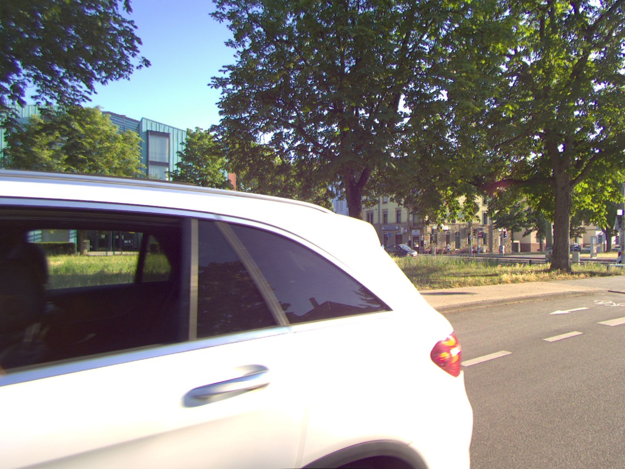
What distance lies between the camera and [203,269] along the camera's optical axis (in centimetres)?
256

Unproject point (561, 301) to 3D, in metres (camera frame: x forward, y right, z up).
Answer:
(8.21, 5.45, -1.41)

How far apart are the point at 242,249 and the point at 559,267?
15.7 meters

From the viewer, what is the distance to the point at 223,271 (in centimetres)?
265

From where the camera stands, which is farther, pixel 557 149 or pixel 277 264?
pixel 557 149

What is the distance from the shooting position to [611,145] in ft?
46.2

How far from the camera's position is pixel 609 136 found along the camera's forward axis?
13.5 meters

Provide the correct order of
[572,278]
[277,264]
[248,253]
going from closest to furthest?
[277,264] < [248,253] < [572,278]

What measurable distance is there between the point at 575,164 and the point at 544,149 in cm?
209

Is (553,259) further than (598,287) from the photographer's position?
Yes

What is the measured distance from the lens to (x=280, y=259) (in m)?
2.30

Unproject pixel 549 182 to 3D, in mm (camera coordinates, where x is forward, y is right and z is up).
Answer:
(15166, 9547, 2014)

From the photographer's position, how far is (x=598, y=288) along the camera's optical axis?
1028 centimetres

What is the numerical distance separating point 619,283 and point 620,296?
269 cm

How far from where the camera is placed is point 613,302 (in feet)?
26.5

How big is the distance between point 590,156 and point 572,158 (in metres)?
2.00

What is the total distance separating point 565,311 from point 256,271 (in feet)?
23.2

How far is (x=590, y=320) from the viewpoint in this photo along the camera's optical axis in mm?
6417

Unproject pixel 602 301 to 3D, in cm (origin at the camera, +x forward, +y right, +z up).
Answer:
(824, 640, -143)

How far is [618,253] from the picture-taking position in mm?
20902

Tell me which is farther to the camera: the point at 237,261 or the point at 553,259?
the point at 553,259

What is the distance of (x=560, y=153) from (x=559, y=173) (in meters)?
0.83

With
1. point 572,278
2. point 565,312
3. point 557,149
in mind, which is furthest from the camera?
point 557,149
